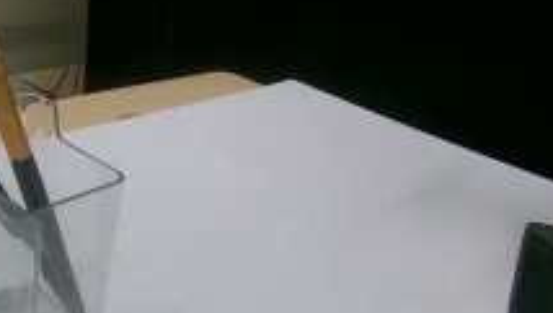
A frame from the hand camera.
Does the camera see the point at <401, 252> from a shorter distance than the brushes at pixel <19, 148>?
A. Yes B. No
B.
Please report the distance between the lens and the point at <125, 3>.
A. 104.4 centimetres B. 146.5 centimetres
B.
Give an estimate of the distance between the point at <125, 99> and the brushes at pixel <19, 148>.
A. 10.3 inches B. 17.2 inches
B.
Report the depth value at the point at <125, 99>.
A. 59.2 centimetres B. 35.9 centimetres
A.
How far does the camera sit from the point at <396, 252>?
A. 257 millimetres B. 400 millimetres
B.
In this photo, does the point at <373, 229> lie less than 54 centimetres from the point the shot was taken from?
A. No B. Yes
B.
